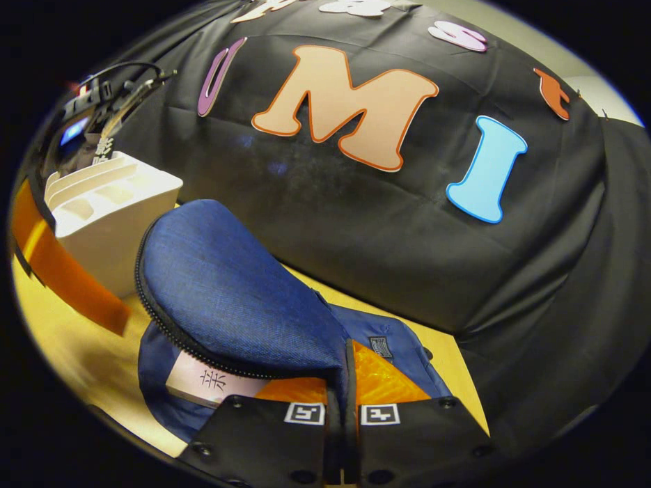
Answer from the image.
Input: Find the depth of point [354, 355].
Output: roughly 12.0 centimeters
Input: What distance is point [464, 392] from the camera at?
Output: roughly 27.0 centimeters
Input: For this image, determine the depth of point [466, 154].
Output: roughly 39.2 centimeters
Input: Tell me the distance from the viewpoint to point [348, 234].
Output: roughly 50.3 centimeters
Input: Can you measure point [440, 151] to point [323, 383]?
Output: roughly 51.1 centimeters
